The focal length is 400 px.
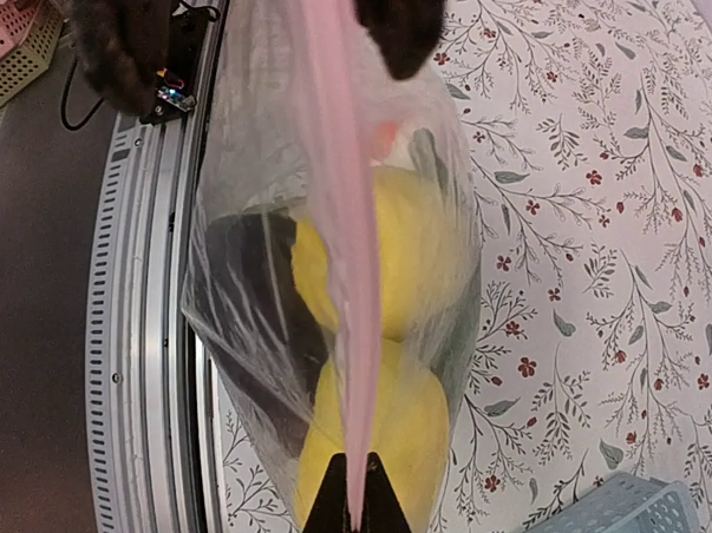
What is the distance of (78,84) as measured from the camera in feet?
1.574

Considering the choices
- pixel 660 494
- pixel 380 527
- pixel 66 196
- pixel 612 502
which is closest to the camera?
pixel 380 527

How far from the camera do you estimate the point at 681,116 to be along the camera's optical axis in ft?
1.136

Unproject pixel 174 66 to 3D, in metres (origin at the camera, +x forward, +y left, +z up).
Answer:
(0.427, 0.227, 0.250)

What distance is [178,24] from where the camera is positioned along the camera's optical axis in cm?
44.5

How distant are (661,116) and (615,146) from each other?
0.095m

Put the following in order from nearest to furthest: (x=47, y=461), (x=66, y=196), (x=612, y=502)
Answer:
(x=612, y=502), (x=47, y=461), (x=66, y=196)

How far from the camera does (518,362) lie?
31.7cm

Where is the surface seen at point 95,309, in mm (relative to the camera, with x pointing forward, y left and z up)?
(381, 289, -49)

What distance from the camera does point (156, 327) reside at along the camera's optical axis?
366 mm

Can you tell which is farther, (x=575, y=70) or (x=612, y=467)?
(x=575, y=70)

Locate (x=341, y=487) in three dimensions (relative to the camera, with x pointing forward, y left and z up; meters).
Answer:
(0.075, 0.003, -0.046)

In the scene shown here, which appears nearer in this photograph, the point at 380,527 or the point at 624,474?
the point at 380,527

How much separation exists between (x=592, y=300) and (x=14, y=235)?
2.330 feet

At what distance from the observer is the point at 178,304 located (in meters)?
0.371

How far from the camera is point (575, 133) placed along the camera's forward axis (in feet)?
1.176

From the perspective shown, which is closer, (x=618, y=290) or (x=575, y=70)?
(x=618, y=290)

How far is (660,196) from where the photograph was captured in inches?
13.02

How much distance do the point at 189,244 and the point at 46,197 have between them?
271 millimetres

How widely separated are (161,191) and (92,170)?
0.131m

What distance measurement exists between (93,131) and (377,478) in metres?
0.564

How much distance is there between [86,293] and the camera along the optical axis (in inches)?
15.25

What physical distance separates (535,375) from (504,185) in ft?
0.572
